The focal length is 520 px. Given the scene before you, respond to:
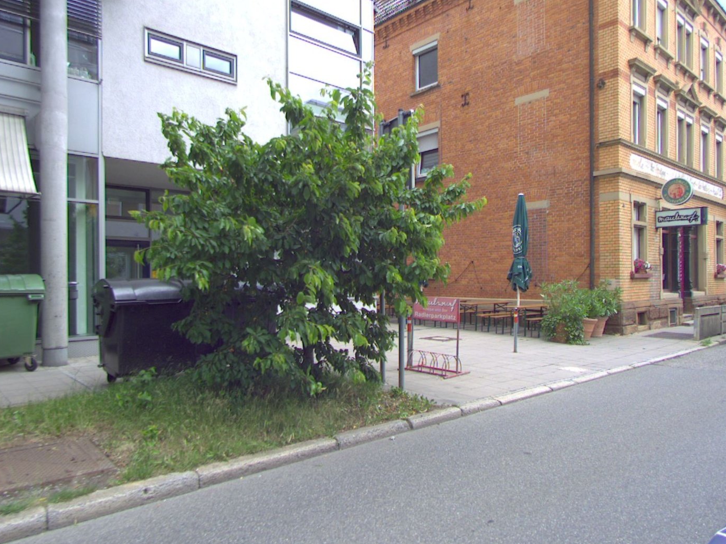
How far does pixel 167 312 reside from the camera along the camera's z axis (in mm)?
6644

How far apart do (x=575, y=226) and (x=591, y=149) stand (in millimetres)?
2135

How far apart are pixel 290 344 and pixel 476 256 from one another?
13564 millimetres

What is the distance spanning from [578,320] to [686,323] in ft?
22.9

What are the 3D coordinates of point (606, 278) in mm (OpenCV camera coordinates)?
(6509, 175, 14716)

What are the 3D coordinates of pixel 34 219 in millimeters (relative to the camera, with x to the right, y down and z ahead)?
(-5722, -895, 8606)

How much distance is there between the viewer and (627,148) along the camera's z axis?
1521 centimetres

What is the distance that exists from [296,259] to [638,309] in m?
13.1

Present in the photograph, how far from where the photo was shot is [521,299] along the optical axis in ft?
49.1

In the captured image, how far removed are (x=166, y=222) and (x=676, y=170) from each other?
18117 millimetres

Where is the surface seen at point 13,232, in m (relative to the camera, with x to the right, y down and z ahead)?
(-8.79, -0.97, 12.38)

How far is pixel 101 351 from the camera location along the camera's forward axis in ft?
22.3

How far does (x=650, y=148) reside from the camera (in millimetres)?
16222

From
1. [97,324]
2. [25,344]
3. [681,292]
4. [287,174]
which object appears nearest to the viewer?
[287,174]

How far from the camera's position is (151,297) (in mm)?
6460

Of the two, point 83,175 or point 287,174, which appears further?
point 83,175

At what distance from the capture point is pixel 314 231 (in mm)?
5630

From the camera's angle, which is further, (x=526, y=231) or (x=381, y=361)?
(x=526, y=231)

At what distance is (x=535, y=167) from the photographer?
659 inches

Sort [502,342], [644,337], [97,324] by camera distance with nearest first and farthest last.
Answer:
[97,324], [502,342], [644,337]

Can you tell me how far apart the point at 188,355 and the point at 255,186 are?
112 inches

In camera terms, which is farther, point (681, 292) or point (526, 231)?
point (681, 292)

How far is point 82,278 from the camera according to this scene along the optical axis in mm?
9488
